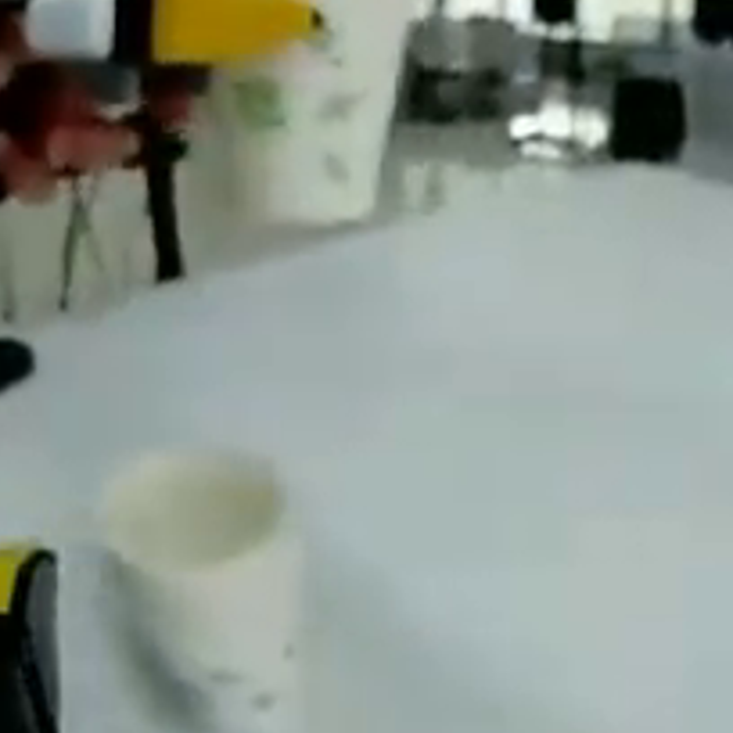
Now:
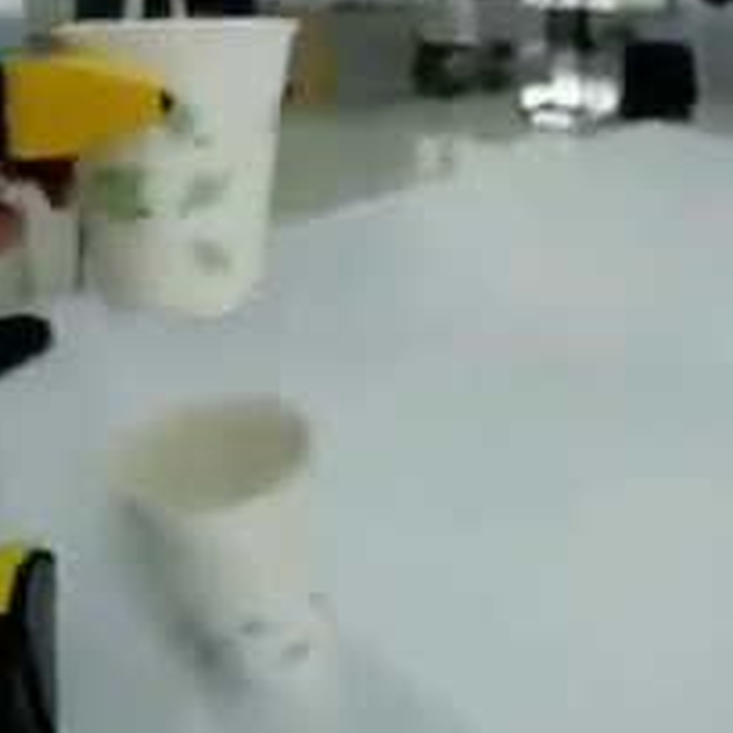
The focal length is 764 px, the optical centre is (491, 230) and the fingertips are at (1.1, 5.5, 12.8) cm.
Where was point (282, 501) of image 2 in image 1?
[253, 562]
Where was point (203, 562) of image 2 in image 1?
[174, 617]
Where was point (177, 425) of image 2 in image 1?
[150, 479]
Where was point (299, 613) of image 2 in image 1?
[270, 665]
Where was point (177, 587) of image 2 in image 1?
[151, 638]
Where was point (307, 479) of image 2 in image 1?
[279, 542]
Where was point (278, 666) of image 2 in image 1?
[248, 713]
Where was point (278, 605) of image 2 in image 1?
[249, 658]
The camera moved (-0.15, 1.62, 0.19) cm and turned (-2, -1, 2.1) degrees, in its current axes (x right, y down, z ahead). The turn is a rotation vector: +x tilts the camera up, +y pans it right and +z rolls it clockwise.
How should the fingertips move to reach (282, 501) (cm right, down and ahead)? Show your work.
Same point in image 1: (253, 562)
Lens distortion: too large to triangulate
Depth: about 22.7 cm
Right of the camera: about -6.7 cm
Down from the camera: about 8.7 cm
Offset = (right, down, depth) - fingertips = (-6.7, 8.7, 22.7) - (1.1, 5.5, 12.8) = (-7.8, 3.2, 9.9) cm
Is that point where the fingertips would close? no
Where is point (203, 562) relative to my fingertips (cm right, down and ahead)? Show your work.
Same point in image 1: (174, 617)
Lens distortion: too large to triangulate
Depth: about 22.1 cm
Right of the camera: about -9.5 cm
Down from the camera: about 10.9 cm
Offset = (right, down, depth) - fingertips = (-9.5, 10.9, 22.1) - (1.1, 5.5, 12.8) = (-10.6, 5.4, 9.3) cm
Is that point where the fingertips would close? no
